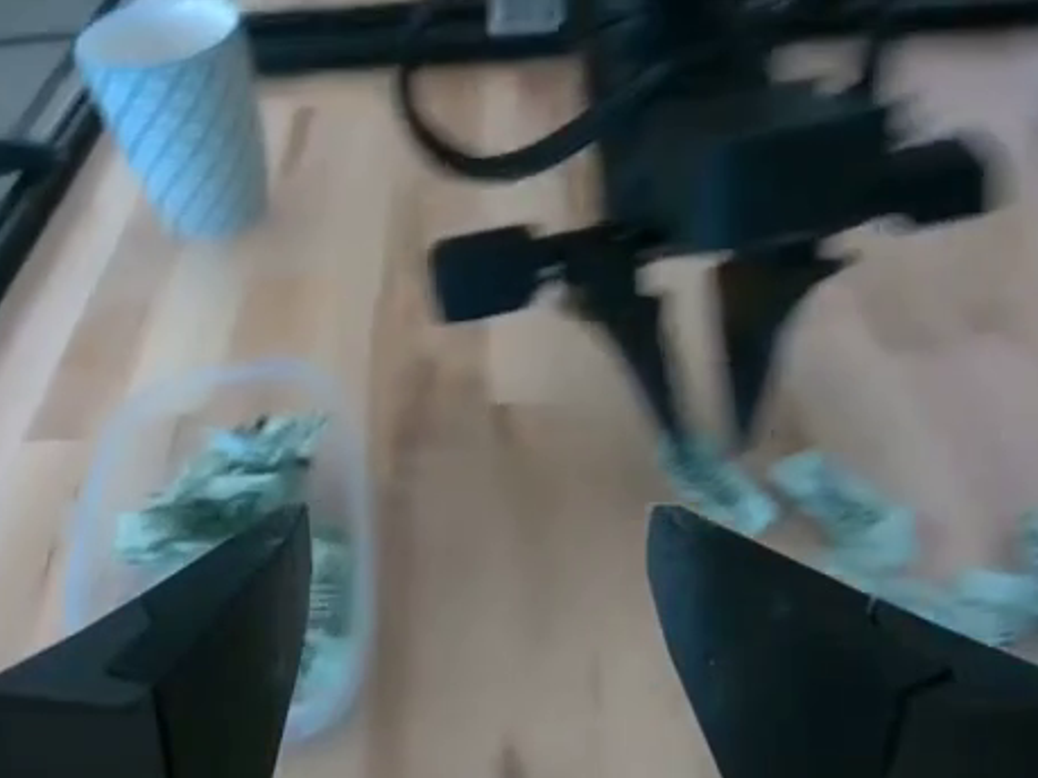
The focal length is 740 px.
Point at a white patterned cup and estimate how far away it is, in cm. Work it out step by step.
Pixel: (170, 32)
Opposite edges: (123, 147), (253, 83)
Size in the image = sqrt((253 - 123)^2 + (147 - 83)^2) = 145 px
Actual size ≈ 7.5 cm
Distance from the camera = focal length * actual size / size in the image = 740 * 7.5 / 145 = 38.3 cm
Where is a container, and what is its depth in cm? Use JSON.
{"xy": [211, 401], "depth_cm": 34.6}
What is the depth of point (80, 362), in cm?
36.9
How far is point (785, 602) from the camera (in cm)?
7.4
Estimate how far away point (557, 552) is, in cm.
28.0
